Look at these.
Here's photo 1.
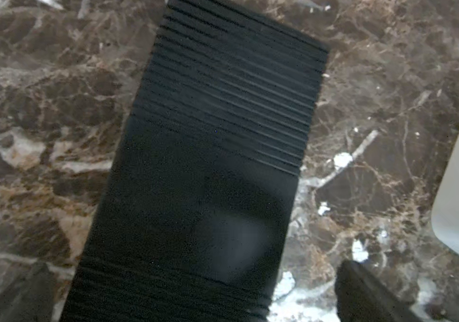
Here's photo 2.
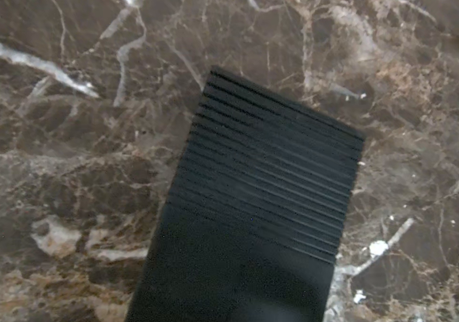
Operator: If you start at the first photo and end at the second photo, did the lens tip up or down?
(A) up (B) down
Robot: (A)
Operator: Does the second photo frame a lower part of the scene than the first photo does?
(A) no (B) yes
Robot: (A)
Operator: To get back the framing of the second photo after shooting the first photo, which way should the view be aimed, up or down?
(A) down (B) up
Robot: (B)
